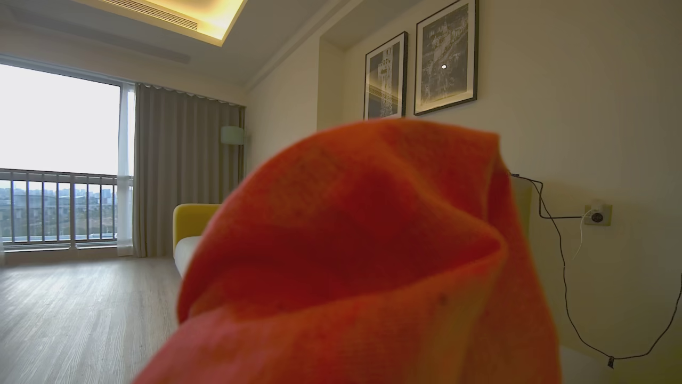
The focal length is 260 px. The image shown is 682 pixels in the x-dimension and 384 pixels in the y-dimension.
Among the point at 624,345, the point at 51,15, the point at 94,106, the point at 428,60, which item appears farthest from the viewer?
the point at 94,106

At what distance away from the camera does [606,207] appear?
37.29 inches

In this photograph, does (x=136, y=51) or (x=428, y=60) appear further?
(x=136, y=51)

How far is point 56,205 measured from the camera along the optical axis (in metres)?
2.501

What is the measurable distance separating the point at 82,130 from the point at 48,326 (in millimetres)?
2141

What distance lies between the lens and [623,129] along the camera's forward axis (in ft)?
3.040

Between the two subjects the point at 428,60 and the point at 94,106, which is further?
the point at 94,106

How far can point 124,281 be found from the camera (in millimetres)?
2077

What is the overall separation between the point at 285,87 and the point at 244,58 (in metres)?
0.759

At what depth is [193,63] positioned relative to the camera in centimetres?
298.3

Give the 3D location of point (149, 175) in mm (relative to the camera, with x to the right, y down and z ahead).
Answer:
(-2126, -179, 2906)

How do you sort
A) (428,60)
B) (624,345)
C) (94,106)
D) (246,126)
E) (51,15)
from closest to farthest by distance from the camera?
1. (624,345)
2. (428,60)
3. (51,15)
4. (94,106)
5. (246,126)

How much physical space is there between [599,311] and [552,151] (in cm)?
64.0

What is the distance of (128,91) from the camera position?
2.848 metres

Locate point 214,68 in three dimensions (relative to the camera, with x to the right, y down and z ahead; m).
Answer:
(-1.501, -1.473, 3.121)

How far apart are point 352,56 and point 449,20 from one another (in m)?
0.888

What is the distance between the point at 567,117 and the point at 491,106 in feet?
1.061

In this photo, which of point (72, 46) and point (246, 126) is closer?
point (72, 46)

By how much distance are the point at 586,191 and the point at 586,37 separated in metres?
0.618

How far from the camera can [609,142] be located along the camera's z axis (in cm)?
95.6

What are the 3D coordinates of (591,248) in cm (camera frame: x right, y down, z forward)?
(96.1, 21.5, 97.8)

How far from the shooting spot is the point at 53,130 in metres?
2.464

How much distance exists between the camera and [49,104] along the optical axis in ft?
8.000
